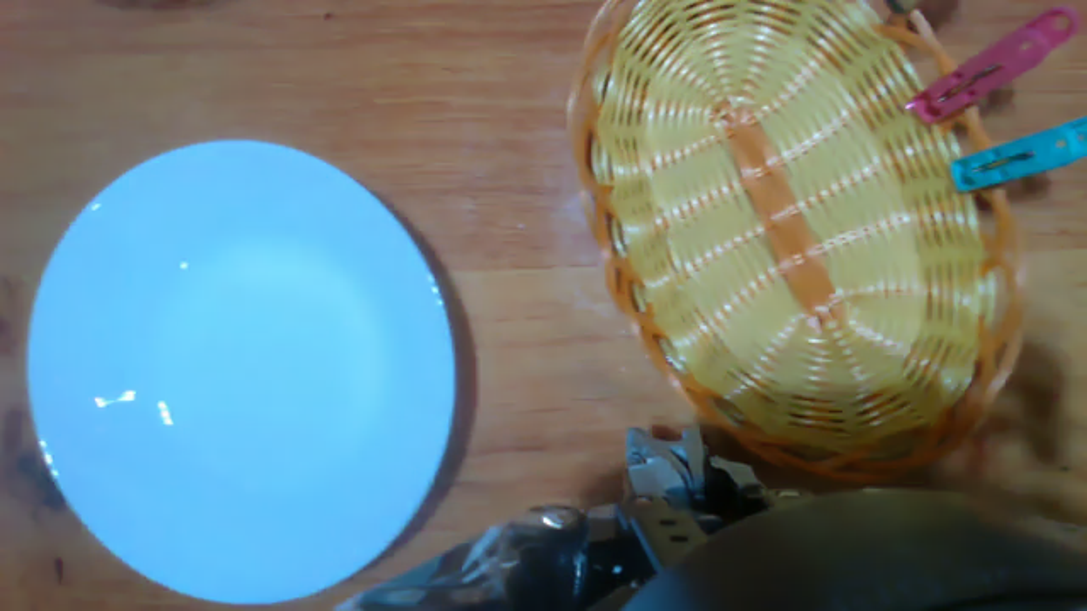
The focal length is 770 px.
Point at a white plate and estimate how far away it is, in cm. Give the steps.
Location: (230, 367)
Edge pixels: (98, 196), (386, 548)
Apparent size = √((386 - 98)² + (548 - 196)²) = 455 px
Actual size ≈ 20.2 cm
Depth = focal length × actual size / apparent size = 770 × 20.2 / 455 = 34.2 cm
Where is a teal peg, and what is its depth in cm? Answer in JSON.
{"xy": [1018, 156], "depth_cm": 28.5}
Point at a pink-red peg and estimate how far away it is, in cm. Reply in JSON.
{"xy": [977, 77], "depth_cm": 28.5}
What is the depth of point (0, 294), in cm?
40.0
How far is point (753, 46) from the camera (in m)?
0.31
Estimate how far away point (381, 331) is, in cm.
35.3
